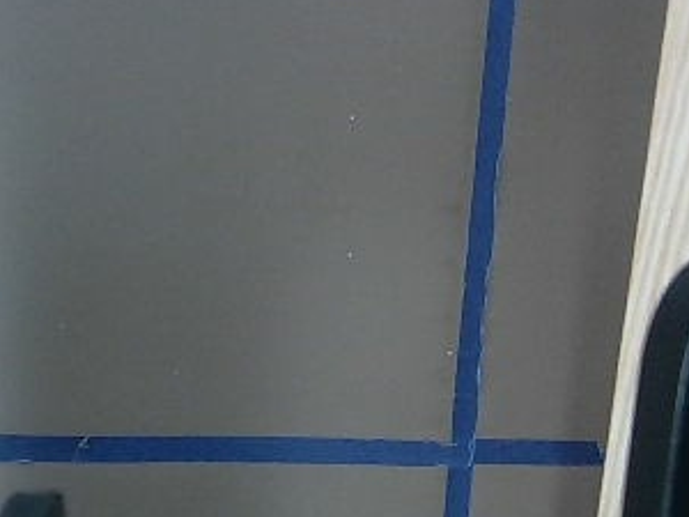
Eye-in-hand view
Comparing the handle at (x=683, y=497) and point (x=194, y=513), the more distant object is point (x=194, y=513).
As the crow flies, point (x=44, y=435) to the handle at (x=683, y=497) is 27.8 cm.
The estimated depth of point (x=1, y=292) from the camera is 36.5 cm.
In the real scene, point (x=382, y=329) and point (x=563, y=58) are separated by 11.8 cm, point to point.
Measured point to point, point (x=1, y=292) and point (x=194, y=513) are 10.5 cm apart.
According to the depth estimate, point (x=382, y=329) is 39.1 cm from the camera.
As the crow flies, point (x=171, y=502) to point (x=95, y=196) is 11.3 cm.
